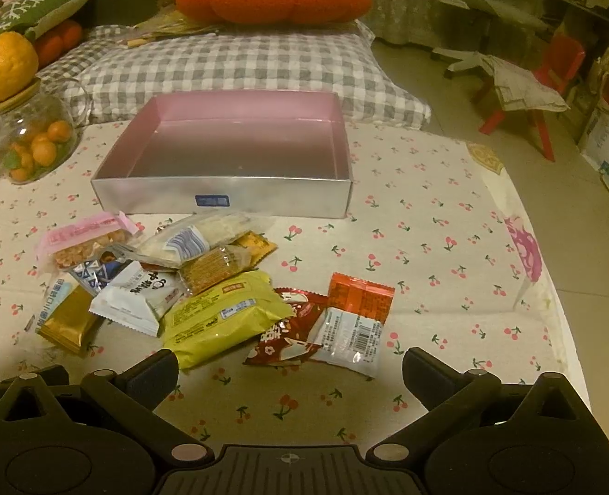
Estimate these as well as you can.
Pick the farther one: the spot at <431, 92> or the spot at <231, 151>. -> My answer is the spot at <431, 92>.
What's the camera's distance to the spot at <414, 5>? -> Its depth is about 1581 millimetres.
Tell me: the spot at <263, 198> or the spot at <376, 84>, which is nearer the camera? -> The spot at <263, 198> is the nearer one.
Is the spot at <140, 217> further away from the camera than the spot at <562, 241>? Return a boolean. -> False
